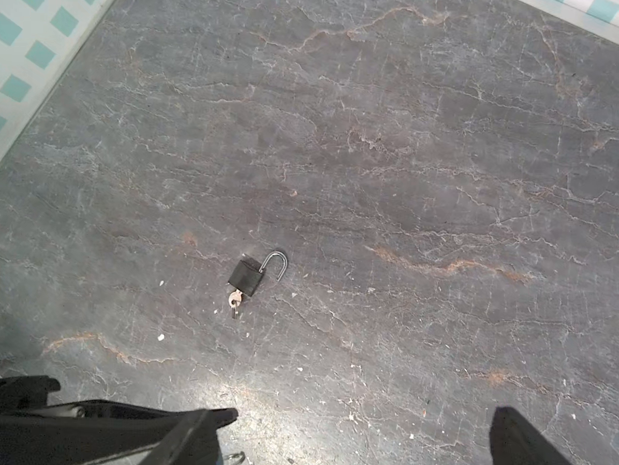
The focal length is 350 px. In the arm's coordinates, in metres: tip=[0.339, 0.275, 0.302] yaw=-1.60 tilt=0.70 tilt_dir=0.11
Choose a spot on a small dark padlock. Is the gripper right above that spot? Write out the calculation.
Small dark padlock: pixel (246, 278)
Spot straight below the gripper: (382, 350)
Gap right in the image ≈ -0.153 m
Gap up in the image ≈ 0.075 m
Image right, in the arm's axes = (cos(yaw), sin(yaw)) = (cos(-1.60), sin(-1.60)) = (-0.029, -1.000)
Image up, in the arm's axes = (-sin(yaw), cos(yaw)) = (1.000, -0.029)
Move = gap right · image right + gap up · image up = -0.153 · (-0.029, -1.000) + 0.075 · (1.000, -0.029) = (0.079, 0.151) m
Target = tip + move = (0.339, 0.275) + (0.079, 0.151) = (0.418, 0.426) m
Length of the move = √(0.079² + 0.151²) = 0.170 m
Lined up (within 0.02 m)? 0.170 ≥ 0.02, so no
